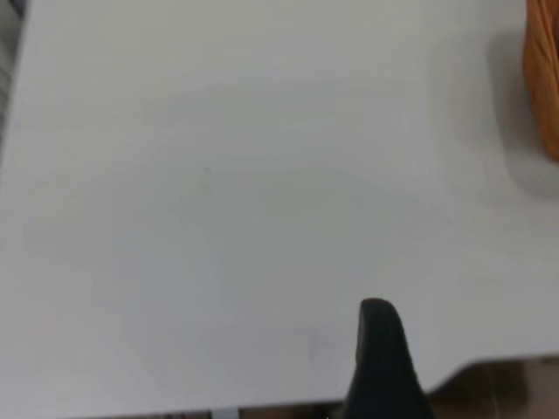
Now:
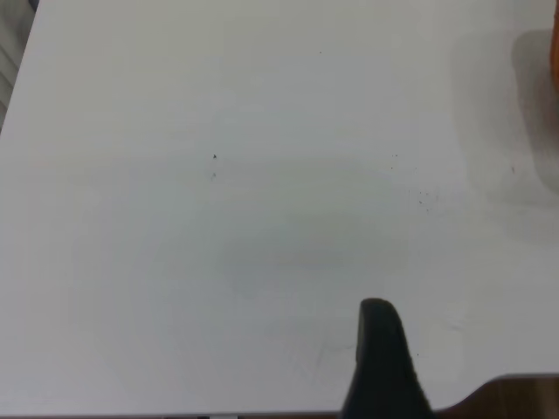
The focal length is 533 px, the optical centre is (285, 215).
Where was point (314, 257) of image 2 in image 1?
[306, 263]
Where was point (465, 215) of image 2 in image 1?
[443, 217]
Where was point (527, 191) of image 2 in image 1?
[499, 192]
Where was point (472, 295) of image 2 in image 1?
[449, 292]
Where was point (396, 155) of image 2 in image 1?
[379, 161]
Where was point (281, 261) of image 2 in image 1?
[277, 267]
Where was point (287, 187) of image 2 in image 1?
[279, 196]
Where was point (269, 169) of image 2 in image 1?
[262, 180]
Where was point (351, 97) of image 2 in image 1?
[336, 104]
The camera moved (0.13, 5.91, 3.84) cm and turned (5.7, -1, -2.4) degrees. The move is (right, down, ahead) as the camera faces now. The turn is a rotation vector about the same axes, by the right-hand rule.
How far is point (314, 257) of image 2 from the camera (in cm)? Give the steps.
In image 1: (306, 263)
Lens distortion: small
Corrected for the turn = (306, 263) rotated by (-5.7, 1, 2.4) degrees = (313, 318)
Shift in y = 318 - 257 = 61 px
Pixels from centre = 318 - 215 = 103 px
Depth = (focal length * move down - pixels from centre * move ahead) / shift = (533 * 5.91 - 103 * 3.84) / 61 = (3150.03 - 395.52) / 61 = 2754.51 / 61 = 45.2 cm
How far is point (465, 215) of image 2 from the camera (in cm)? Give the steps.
In image 1: (443, 217)
Lens distortion: small
Corrected for the turn = (443, 217) rotated by (-5.7, 1, 2.4) degrees = (453, 277)
Shift in y = 277 - 215 = 62 px
Pixels from centre = 277 - 215 = 62 px
Depth = (focal length * move down - pixels from centre * move ahead) / shift = (533 * 5.91 - 62 * 3.84) / 62 = (3150.03 - 238.08) / 62 = 2911.95 / 62 = 47.0 cm
